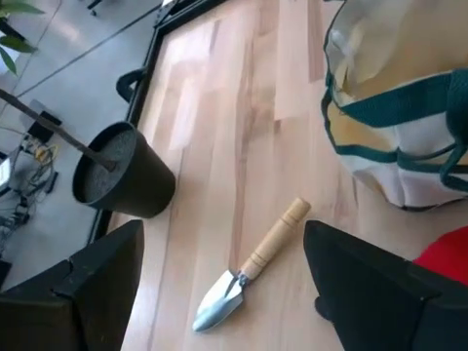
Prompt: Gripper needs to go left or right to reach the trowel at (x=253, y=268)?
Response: Right.

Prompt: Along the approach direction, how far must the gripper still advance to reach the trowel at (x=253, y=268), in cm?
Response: 17.3 centimeters.

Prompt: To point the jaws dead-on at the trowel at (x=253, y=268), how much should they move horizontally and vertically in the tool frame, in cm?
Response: 4.6 centimeters to the right, 14.0 centimeters down.

